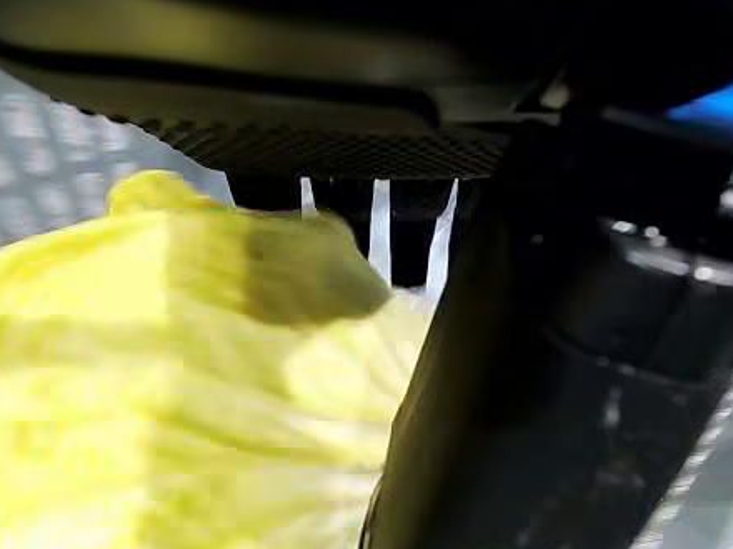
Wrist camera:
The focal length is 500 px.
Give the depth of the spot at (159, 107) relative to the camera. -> Looking through the camera, the spot at (159, 107) is about 64 mm away.
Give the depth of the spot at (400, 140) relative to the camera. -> Looking through the camera, the spot at (400, 140) is about 68 mm away.
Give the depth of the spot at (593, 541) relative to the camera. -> Looking through the camera, the spot at (593, 541) is about 62 mm away.
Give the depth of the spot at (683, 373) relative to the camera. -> Looking through the camera, the spot at (683, 373) is about 48 mm away.
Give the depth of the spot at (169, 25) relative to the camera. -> Looking through the camera, the spot at (169, 25) is about 48 mm away.
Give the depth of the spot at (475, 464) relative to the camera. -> Looking through the camera, the spot at (475, 464) is about 60 mm away.
